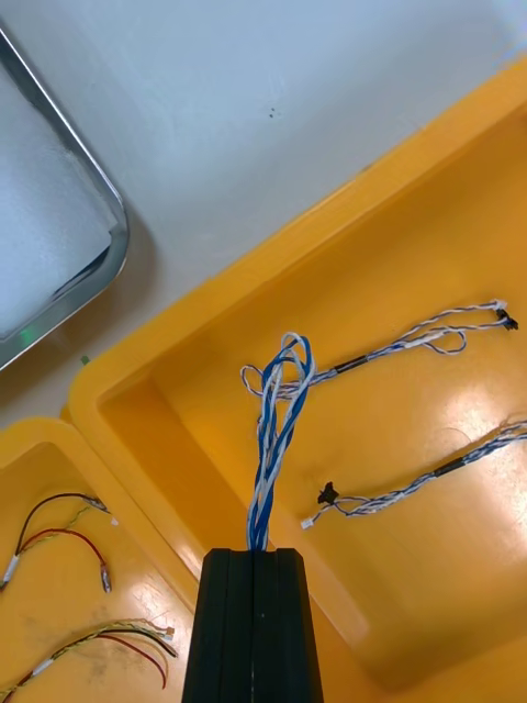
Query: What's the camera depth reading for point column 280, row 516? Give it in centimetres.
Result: Around 29.4 centimetres
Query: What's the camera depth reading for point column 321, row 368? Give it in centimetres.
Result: Around 27.0 centimetres
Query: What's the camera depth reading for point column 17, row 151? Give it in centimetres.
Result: Around 25.5 centimetres
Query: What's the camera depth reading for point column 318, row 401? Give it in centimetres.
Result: Around 27.4 centimetres
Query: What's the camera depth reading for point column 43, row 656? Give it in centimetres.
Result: Around 33.4 centimetres
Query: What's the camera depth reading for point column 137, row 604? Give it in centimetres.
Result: Around 31.7 centimetres
